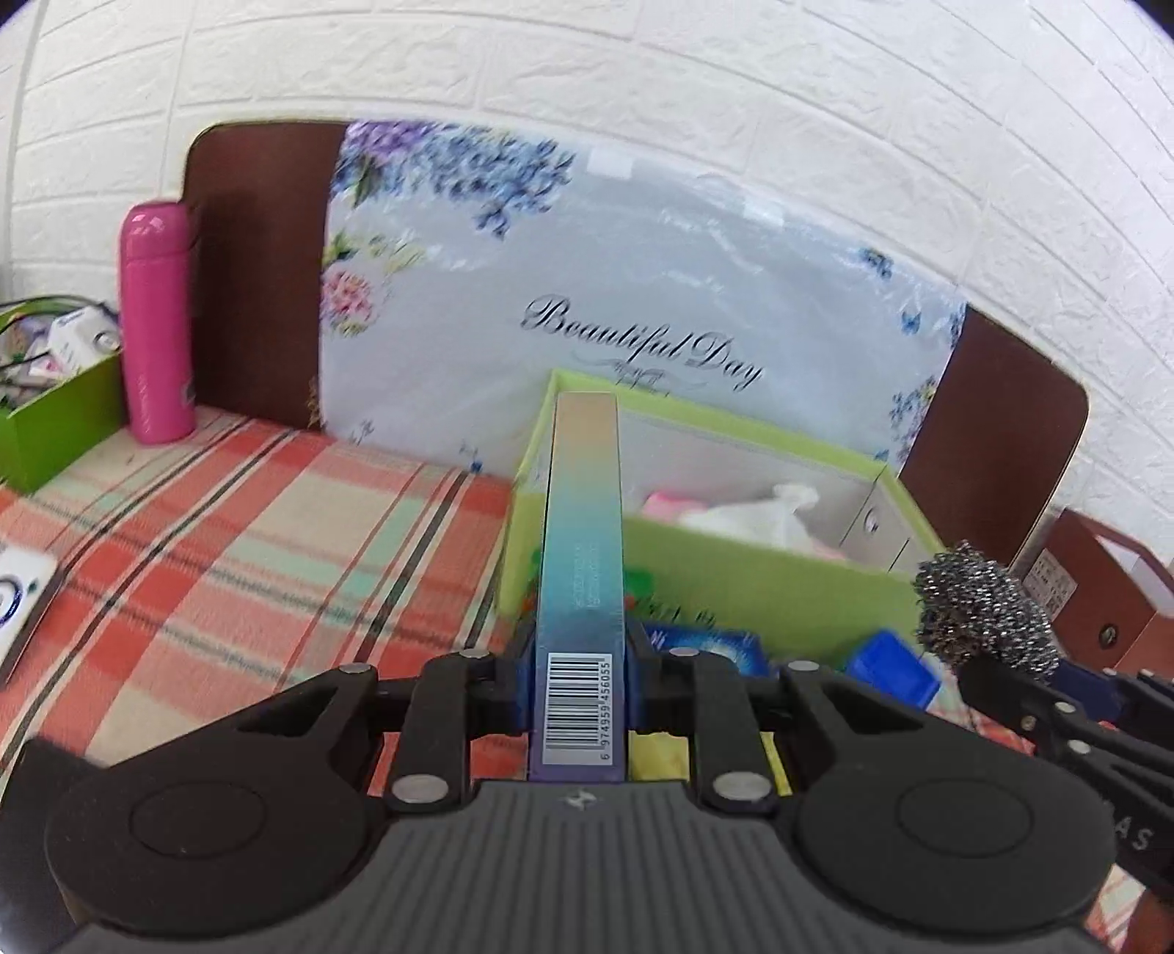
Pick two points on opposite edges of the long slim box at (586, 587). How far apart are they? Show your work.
True size ≈ 2.0 cm
Opposite edges: (538, 587), (624, 587)
Apparent size = 624 - 538 = 86 px
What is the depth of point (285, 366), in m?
0.394
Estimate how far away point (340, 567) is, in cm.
29.9
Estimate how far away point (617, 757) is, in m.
0.097
